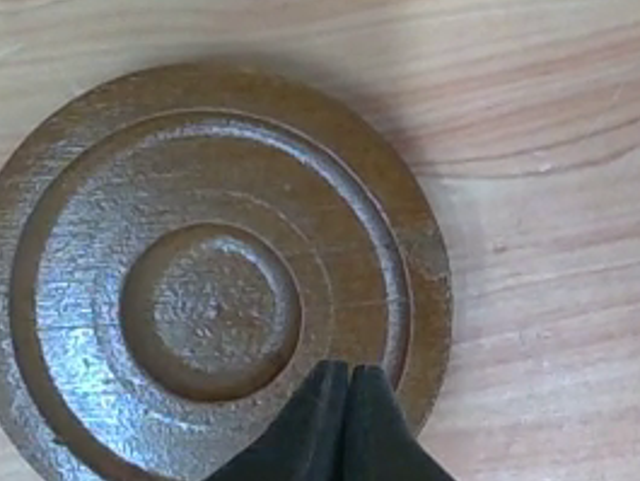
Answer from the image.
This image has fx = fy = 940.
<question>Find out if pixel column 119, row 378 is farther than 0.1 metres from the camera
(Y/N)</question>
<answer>Y</answer>
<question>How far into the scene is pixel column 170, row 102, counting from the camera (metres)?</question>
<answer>0.208 metres</answer>
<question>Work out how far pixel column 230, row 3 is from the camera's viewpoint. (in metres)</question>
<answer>0.214 metres</answer>
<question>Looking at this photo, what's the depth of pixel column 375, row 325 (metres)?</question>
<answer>0.208 metres</answer>
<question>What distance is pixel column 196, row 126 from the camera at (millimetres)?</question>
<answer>208 millimetres</answer>
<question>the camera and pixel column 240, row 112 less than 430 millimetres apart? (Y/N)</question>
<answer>Y</answer>
